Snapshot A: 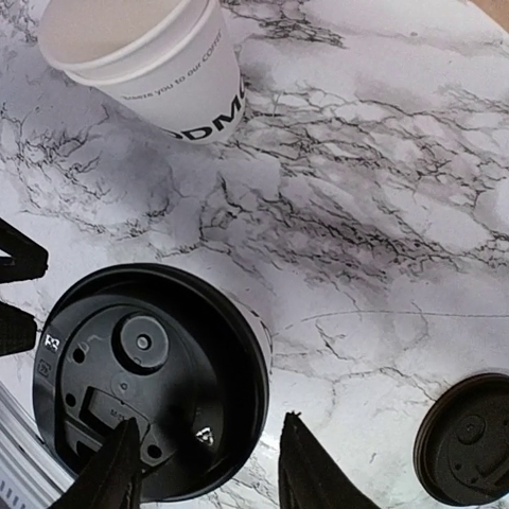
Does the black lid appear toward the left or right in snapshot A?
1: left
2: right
1
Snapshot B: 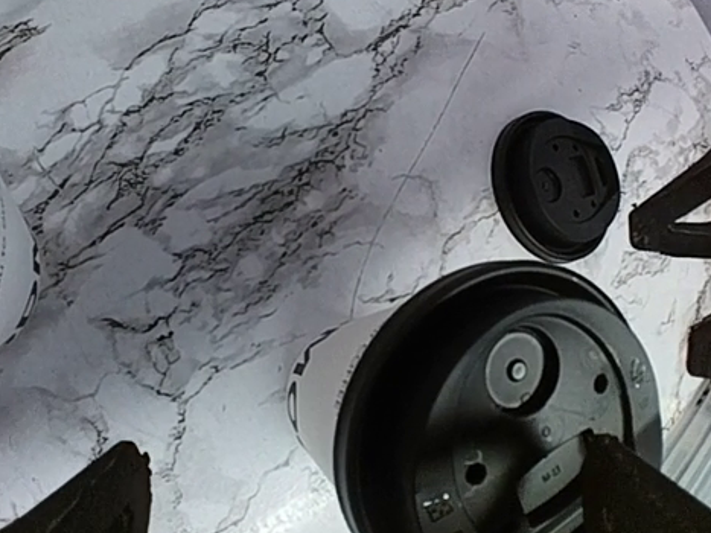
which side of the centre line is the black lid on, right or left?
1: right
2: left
1
